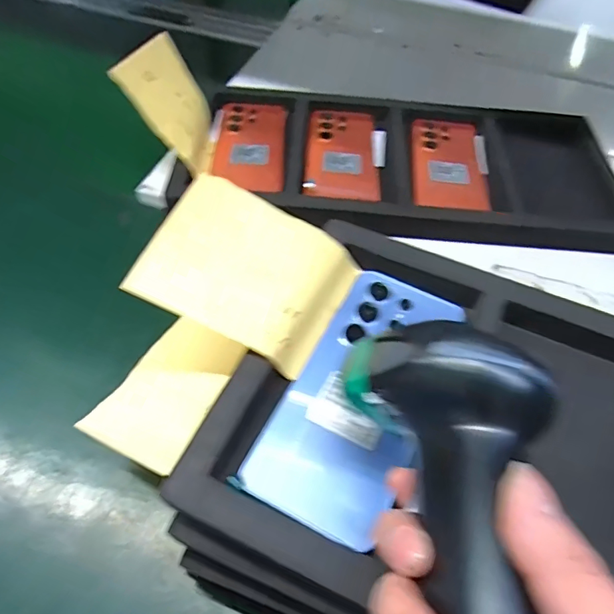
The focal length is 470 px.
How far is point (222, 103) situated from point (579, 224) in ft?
1.414

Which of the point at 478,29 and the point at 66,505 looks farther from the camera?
the point at 478,29

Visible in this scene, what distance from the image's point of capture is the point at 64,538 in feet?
1.072

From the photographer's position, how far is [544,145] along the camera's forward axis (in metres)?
0.575

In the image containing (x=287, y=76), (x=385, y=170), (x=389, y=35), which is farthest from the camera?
(x=389, y=35)

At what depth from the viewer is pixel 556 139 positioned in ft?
1.900

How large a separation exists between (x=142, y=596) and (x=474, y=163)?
0.529 meters

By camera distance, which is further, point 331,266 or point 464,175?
point 464,175

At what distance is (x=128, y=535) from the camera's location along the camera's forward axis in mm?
331

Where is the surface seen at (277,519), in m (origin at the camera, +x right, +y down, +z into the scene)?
(-0.015, 0.109, 0.242)

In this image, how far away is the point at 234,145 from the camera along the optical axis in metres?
0.538

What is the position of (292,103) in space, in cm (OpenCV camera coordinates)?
(-1.8, -25.7, 59.6)

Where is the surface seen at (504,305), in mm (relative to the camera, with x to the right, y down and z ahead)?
(130, -1, 312)

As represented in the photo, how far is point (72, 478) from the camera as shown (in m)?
0.356

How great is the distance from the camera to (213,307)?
0.898ft

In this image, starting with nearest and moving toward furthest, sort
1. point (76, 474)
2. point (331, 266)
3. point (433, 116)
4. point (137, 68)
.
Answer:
point (331, 266) < point (76, 474) < point (137, 68) < point (433, 116)

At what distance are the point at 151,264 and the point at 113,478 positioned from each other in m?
0.184

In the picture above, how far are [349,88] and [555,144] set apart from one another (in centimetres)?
29.7

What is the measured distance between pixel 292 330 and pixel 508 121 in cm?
46.7

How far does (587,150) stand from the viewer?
1.878ft

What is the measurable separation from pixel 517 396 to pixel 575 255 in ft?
1.295

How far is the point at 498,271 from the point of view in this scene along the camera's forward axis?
473 millimetres
